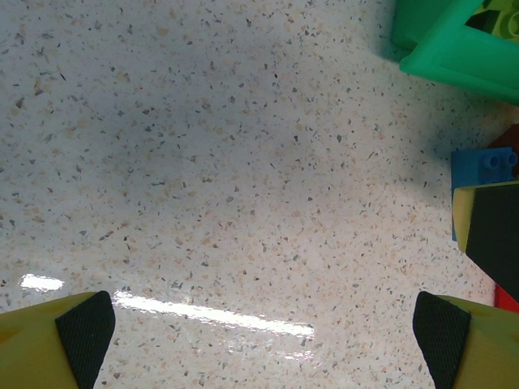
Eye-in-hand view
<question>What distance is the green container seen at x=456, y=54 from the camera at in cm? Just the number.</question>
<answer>15.9</answer>
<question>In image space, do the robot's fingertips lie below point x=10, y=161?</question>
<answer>yes</answer>
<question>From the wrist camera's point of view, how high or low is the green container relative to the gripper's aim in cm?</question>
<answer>6.4 up</answer>
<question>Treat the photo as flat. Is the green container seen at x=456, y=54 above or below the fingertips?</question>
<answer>above</answer>
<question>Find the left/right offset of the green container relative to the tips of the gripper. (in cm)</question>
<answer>9.8 right</answer>
